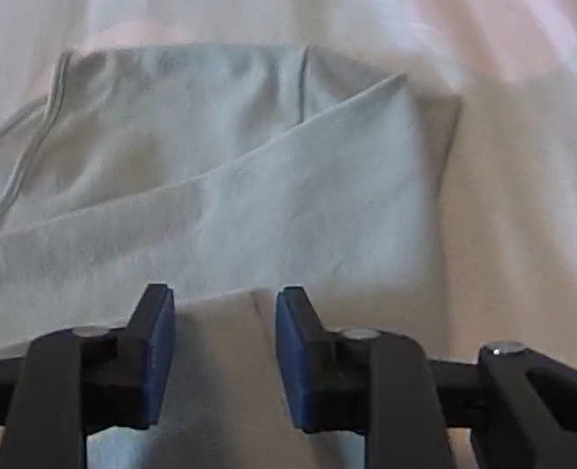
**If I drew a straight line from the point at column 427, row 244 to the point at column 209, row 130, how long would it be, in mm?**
My estimate is 76 mm.

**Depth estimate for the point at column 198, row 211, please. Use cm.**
Estimated at 19 cm.

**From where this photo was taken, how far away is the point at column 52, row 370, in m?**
Its depth is about 0.09 m.

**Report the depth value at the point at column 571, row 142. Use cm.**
Close to 20 cm.

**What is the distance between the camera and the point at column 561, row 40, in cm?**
Estimated at 22 cm.

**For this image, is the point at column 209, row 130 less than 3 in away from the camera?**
no

